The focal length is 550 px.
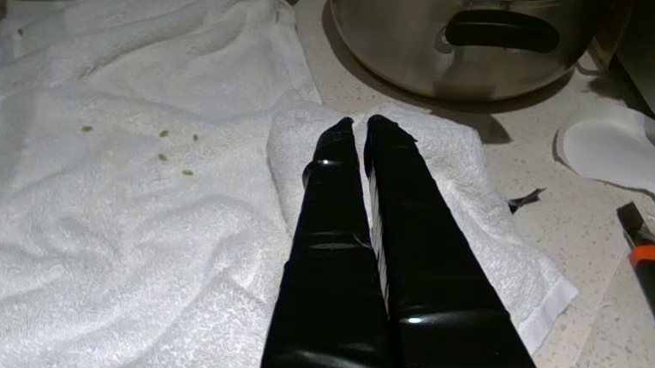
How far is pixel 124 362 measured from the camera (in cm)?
30.4

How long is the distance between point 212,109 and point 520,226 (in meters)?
0.253

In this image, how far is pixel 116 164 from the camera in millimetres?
405

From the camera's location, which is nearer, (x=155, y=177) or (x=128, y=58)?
(x=155, y=177)

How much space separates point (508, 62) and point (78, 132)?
332 millimetres

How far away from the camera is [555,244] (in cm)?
37.4

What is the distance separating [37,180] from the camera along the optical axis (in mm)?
392

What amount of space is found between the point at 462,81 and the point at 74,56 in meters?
0.332

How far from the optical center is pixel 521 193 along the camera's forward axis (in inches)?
15.90

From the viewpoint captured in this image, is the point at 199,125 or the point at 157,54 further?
the point at 157,54

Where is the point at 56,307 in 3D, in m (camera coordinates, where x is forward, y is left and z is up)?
(0.325, 0.158, -0.072)

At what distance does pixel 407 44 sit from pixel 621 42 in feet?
0.660

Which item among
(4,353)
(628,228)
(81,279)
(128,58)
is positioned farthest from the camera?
(128,58)

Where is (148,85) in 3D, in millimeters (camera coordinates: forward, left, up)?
(472, 153, 84)

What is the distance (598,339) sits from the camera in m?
0.329

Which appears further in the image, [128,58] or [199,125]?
[128,58]

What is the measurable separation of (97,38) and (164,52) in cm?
6.1

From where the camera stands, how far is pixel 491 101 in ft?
1.568

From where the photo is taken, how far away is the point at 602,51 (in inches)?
20.07

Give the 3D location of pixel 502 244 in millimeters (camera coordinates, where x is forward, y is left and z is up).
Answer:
(320, -100, -35)

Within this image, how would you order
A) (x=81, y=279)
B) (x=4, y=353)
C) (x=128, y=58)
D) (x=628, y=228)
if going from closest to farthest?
(x=4, y=353) < (x=81, y=279) < (x=628, y=228) < (x=128, y=58)

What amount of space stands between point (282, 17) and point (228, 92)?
124 millimetres

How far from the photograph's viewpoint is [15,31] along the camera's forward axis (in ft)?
1.669
